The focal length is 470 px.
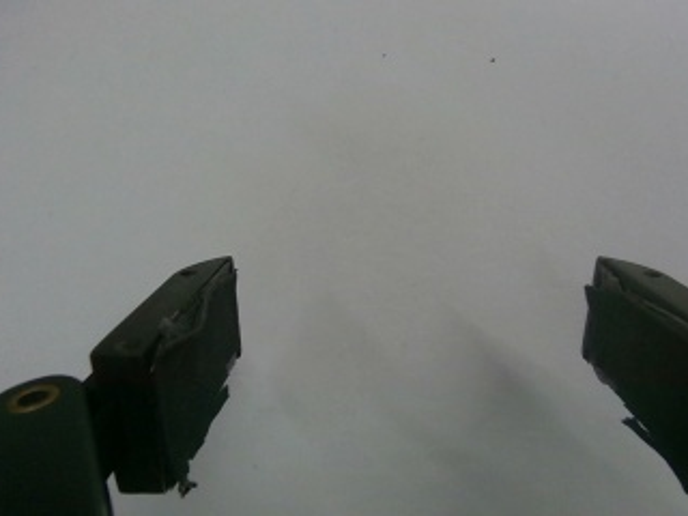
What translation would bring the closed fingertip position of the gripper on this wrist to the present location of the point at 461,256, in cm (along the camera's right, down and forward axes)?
(2.0, -0.7, 2.7)

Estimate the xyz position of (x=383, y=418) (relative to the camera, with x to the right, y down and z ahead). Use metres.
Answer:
(0.010, 0.040, 0.116)

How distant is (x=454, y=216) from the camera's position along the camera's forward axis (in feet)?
0.477

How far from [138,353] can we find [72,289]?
81 mm

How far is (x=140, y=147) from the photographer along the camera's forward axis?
0.500 feet

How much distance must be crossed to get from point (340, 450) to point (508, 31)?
0.176 metres

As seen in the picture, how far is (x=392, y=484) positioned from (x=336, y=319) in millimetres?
43

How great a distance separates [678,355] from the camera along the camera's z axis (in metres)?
0.067

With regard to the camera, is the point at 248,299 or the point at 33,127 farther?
the point at 33,127

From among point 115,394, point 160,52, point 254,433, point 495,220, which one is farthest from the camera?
point 160,52

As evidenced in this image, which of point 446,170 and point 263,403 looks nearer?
point 263,403

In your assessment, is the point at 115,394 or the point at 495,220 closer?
the point at 115,394

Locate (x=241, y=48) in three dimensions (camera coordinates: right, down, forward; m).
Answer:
(-0.038, -0.078, 0.176)

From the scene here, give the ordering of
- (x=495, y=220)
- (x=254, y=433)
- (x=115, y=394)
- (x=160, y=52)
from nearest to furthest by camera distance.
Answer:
(x=115, y=394) < (x=254, y=433) < (x=495, y=220) < (x=160, y=52)

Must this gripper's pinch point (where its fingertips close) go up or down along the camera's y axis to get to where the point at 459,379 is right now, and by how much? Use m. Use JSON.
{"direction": "down", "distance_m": 0.026}

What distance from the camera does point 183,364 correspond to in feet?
0.234

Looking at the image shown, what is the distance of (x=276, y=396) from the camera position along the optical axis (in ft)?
0.386

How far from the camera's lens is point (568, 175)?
156mm

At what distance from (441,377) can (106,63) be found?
6.14 inches

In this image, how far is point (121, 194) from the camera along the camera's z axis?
0.472 feet

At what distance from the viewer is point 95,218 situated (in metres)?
0.140

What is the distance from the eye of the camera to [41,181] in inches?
5.70

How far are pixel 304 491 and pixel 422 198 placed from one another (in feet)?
0.294

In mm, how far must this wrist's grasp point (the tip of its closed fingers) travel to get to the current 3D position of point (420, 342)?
22

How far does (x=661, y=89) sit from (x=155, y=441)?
0.695ft

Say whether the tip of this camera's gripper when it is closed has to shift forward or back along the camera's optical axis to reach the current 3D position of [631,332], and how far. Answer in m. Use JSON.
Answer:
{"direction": "back", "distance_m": 0.034}

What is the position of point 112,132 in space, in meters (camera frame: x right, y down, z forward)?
(-0.075, -0.041, 0.155)
